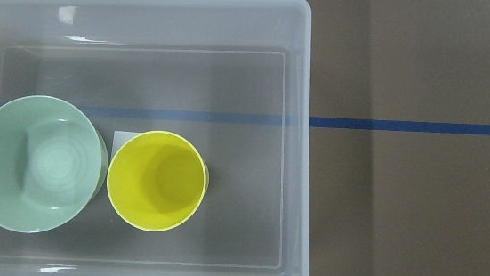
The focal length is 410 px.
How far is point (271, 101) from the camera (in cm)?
40.9
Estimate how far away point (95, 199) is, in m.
0.404
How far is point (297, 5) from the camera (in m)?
0.323
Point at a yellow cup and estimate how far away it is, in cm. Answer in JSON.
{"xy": [156, 181], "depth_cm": 39.7}
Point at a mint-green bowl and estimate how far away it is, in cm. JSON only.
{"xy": [40, 163], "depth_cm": 40.6}
